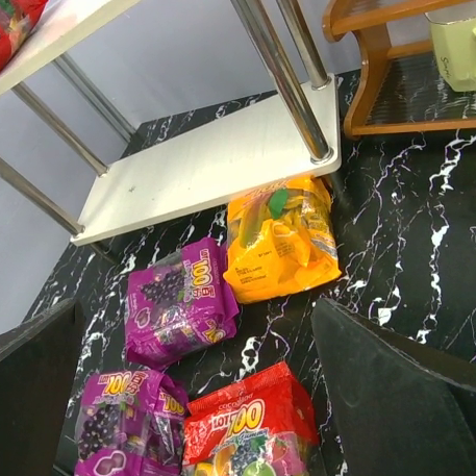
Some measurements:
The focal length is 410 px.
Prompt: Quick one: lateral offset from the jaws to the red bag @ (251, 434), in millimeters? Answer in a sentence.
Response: To line the gripper up with the red bag @ (251, 434), it needs to move 51 mm to the right.

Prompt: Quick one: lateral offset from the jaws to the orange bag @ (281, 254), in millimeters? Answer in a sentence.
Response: To line the gripper up with the orange bag @ (281, 254), it needs to move 100 mm to the right.

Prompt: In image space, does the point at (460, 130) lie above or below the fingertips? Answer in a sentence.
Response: The point at (460, 130) appears above the fingertips in the photo.

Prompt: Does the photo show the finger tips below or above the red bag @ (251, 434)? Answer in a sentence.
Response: In the photo, the finger tips are above the red bag @ (251, 434).

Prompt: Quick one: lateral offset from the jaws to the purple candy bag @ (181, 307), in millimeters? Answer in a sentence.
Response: To line the gripper up with the purple candy bag @ (181, 307), it needs to move 19 mm to the left.

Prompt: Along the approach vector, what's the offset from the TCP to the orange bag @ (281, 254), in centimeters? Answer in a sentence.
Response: The gripper's remaining advance to be level with the orange bag @ (281, 254) is 22.8 cm.

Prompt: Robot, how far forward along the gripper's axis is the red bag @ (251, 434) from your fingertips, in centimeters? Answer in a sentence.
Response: The approach depth from the fingertips to the red bag @ (251, 434) is about 3.4 cm.

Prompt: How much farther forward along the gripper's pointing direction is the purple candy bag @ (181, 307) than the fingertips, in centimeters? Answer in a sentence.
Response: Looking down the gripper's axis, the fingertips are behind the purple candy bag @ (181, 307) by 19.0 cm.

